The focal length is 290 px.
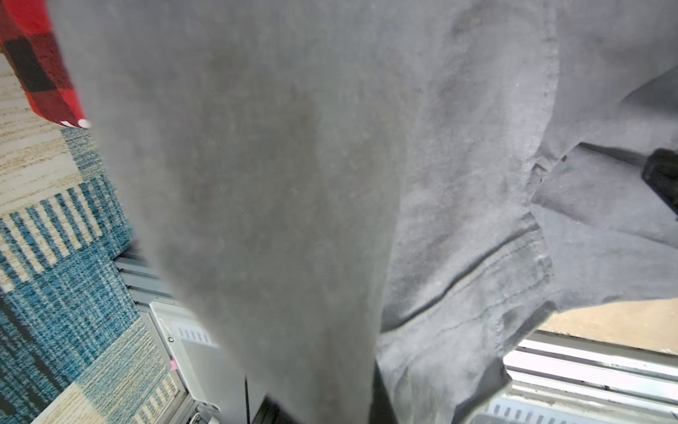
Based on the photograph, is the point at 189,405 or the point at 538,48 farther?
the point at 189,405

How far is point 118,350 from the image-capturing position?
1.447ft

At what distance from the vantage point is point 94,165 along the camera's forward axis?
1.254 ft

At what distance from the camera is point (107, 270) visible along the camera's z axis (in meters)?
0.415

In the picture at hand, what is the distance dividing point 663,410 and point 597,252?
235 mm

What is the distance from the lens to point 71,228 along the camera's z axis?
0.367m

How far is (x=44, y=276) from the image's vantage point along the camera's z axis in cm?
34.6

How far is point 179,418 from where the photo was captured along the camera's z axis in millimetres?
541

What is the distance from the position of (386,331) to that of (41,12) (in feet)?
1.041

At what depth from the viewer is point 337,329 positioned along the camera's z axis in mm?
87

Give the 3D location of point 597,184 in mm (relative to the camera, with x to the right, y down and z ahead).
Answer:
(151, -15, 163)

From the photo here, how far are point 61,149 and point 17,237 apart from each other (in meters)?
0.099

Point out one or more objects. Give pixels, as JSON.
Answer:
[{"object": "grey cloth", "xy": [265, 178]}]

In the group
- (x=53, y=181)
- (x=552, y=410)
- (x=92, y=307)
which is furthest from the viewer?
(x=92, y=307)

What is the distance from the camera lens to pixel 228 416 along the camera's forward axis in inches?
21.32

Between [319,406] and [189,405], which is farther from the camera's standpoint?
[189,405]

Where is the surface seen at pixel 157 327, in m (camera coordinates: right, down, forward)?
(-0.289, 0.173, 0.482)

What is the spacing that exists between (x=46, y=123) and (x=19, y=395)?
283mm
